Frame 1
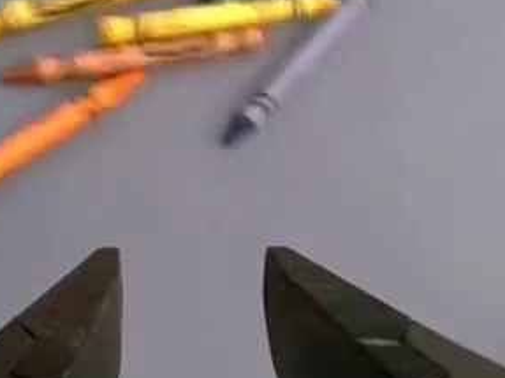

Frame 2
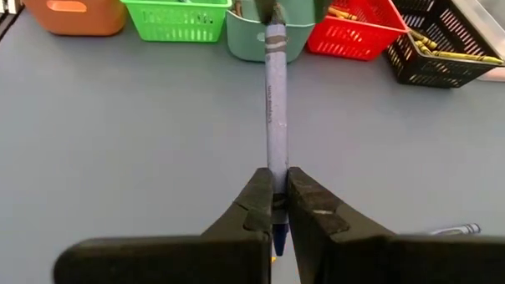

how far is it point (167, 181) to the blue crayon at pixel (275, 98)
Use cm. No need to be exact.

15 cm

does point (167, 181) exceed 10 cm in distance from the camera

yes

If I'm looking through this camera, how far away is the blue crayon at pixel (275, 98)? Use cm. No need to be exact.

10 cm

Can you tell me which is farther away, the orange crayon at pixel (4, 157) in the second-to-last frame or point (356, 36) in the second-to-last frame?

point (356, 36) in the second-to-last frame

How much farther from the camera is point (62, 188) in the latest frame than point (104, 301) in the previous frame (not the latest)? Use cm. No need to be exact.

13 cm

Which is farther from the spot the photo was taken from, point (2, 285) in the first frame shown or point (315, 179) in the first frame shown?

point (315, 179) in the first frame shown

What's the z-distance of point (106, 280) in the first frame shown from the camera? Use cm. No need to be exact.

9 cm

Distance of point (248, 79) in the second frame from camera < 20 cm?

no

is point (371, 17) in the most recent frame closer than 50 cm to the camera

yes

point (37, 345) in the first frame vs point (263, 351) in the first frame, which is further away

point (263, 351) in the first frame

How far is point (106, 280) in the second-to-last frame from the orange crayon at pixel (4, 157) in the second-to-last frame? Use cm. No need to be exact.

9 cm

